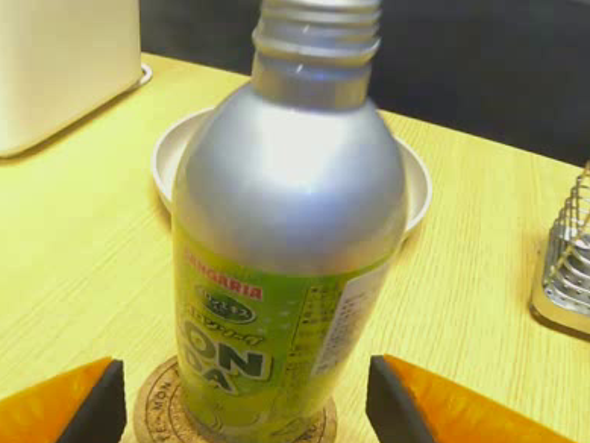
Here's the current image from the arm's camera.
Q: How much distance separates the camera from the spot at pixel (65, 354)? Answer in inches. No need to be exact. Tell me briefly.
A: Depth: 8 inches.
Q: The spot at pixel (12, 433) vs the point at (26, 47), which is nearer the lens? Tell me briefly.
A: The spot at pixel (12, 433).
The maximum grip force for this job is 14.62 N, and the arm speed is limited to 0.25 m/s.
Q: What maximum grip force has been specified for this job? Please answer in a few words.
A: 14.62 N
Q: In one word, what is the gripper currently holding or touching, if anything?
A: Nothing
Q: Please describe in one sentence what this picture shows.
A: A silver metal bottle with a green label stands on a round coaster on a light wooden table, with a white dish behind it, a wire object to the right, and orange-and-black gripper fingers in the foreground.
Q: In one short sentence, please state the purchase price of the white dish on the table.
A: The price of the dish cannot be determined from the photo.
